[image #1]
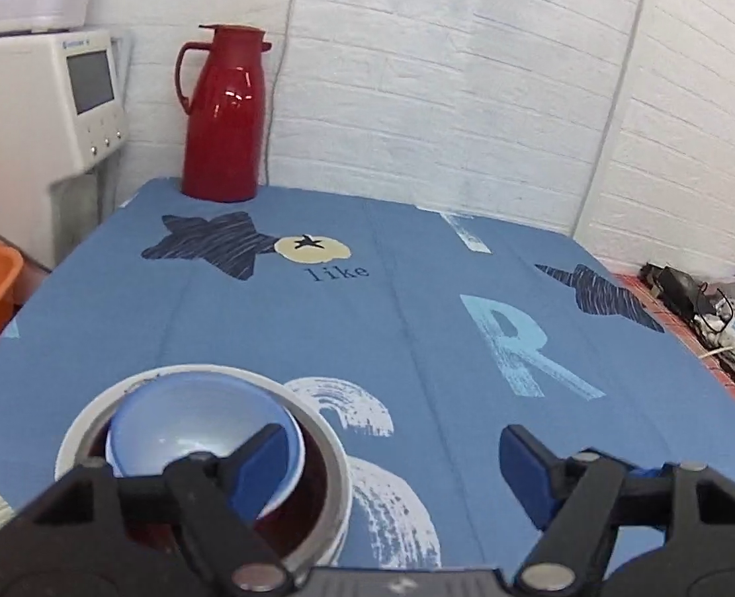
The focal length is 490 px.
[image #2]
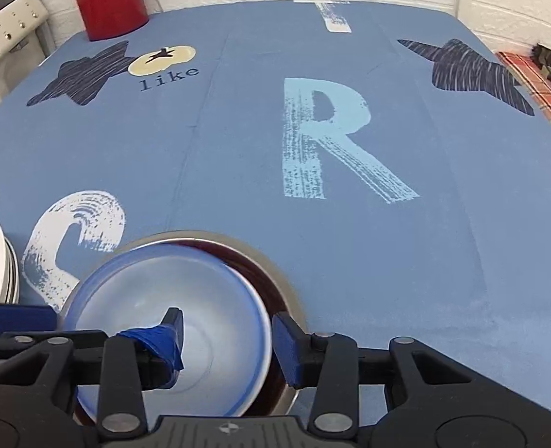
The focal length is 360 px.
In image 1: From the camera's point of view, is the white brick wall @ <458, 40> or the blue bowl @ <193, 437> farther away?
The white brick wall
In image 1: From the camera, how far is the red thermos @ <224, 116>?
Approximately 75.0 cm
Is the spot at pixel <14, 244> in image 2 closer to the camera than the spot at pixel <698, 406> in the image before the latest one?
Yes
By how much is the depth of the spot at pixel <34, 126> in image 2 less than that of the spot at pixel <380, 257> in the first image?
29.2 cm
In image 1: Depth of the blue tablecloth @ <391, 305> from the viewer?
Approximately 58.7 cm
